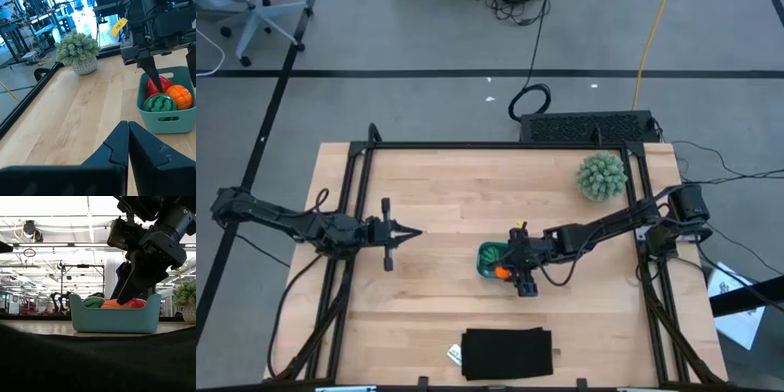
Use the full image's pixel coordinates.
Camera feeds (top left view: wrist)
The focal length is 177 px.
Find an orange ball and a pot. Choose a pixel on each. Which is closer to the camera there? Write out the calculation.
Orange ball: at (181, 97), depth: about 32.0 cm
Pot: at (85, 66), depth: about 59.4 cm
Depths: 32.0 < 59.4
Closer to the camera: orange ball
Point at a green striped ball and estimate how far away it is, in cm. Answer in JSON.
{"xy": [158, 103], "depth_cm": 29.7}
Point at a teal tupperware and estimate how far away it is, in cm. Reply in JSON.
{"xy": [169, 122], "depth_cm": 29.3}
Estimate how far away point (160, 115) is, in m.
0.285
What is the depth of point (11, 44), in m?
4.048
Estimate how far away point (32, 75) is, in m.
3.274
